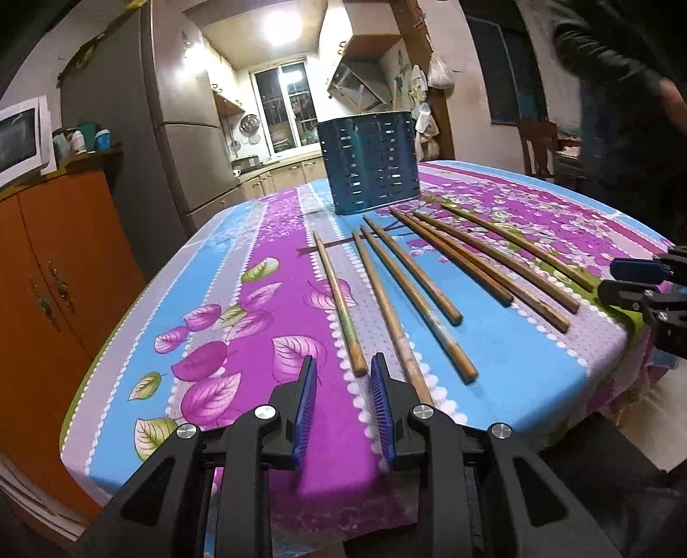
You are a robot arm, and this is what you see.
Which has the lower depth value, pixel (519, 310) or pixel (517, 218)? Pixel (519, 310).
Which has the lower depth value, the wooden chair at pixel (536, 146) or the blue perforated utensil holder at pixel (371, 166)? The blue perforated utensil holder.
Which has the lower depth value, pixel (429, 117) or pixel (479, 195)? Pixel (479, 195).
Which has the lower depth value, pixel (489, 146) or pixel (439, 341)? Pixel (439, 341).
Depth reading at pixel (537, 147)? 54.3 inches.
Kindly provide the distance between the blue perforated utensil holder at pixel (371, 166) and pixel (429, 117). 57.8 inches.
How far off is the wooden chair at pixel (536, 146) from pixel (479, 195)? 74.6 inches.
